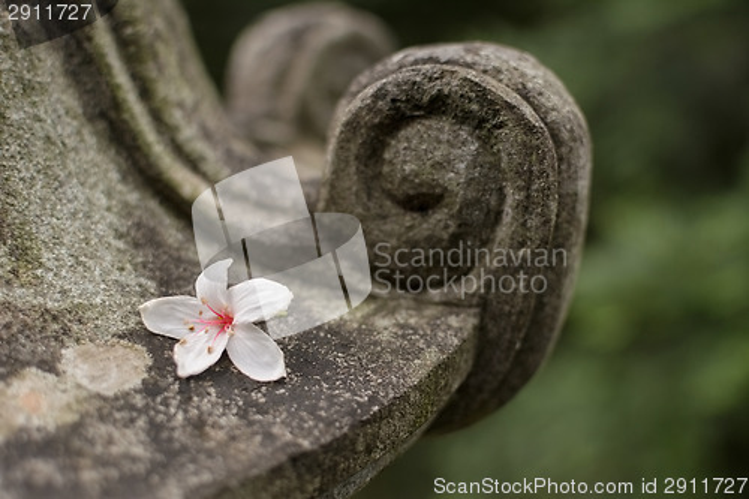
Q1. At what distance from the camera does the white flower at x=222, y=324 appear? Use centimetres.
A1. 40.0 centimetres or so.

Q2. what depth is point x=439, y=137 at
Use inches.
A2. It's 16.6 inches away.

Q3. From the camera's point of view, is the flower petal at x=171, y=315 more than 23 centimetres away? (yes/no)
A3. Yes

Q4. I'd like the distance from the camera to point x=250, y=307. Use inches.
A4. About 15.8 inches.

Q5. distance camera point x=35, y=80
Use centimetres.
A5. Around 43.2 centimetres.

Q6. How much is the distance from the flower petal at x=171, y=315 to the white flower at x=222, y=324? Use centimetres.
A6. Roughly 1.9 centimetres.

